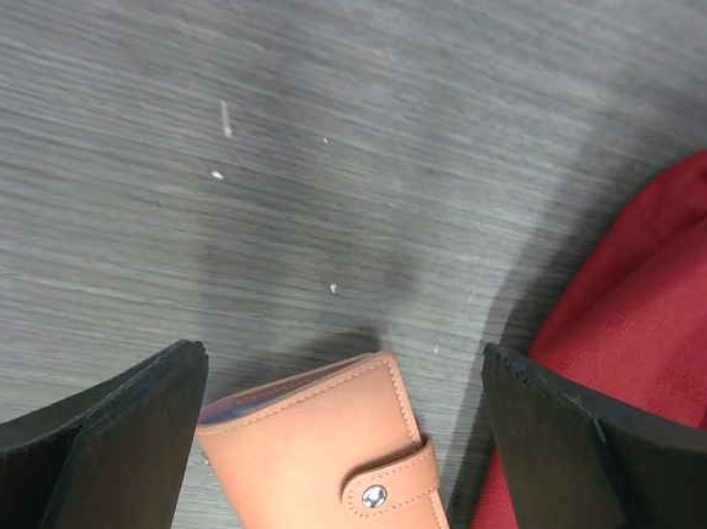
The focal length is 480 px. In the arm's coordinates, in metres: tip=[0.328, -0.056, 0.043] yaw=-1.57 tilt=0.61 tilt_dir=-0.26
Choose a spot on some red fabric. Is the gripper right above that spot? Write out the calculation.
Red fabric: pixel (643, 328)
Going straight down, the gripper lands at: (330, 319)
Error right in the image ≈ 0.098 m
Error up in the image ≈ 0.005 m
Image right, in the arm's axes = (cos(yaw), sin(yaw)) = (cos(-1.57), sin(-1.57)) = (0.001, -1.000)
Image up, in the arm's axes = (-sin(yaw), cos(yaw)) = (1.000, 0.001)
Move = error right × image right + error up × image up = 0.098 × (0.001, -1.000) + 0.005 × (1.000, 0.001) = (0.005, -0.098) m
Target = tip + move = (0.328, -0.056) + (0.005, -0.098) = (0.333, -0.154) m
Distance to move = √(0.005² + (-0.098)²) = 0.098 m
Lined up (within 0.02 m)? 0.098 ≥ 0.02, so no
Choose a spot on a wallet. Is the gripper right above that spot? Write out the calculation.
Wallet: pixel (322, 460)
Going straight down, the gripper lands at: (330, 319)
Error right in the image ≈ -0.006 m
Error up in the image ≈ -0.044 m
Image right, in the arm's axes = (cos(yaw), sin(yaw)) = (cos(-1.57), sin(-1.57)) = (0.001, -1.000)
Image up, in the arm's axes = (-sin(yaw), cos(yaw)) = (1.000, 0.001)
Move = error right × image right + error up × image up = -0.006 × (0.001, -1.000) + (-0.044) × (1.000, 0.001) = (-0.044, 0.006) m
Target = tip + move = (0.328, -0.056) + (-0.044, 0.006) = (0.284, -0.050) m
Distance to move = √((-0.044)² + 0.006²) = 0.044 m
Lined up (within 0.02 m)? 0.044 ≥ 0.02, so no
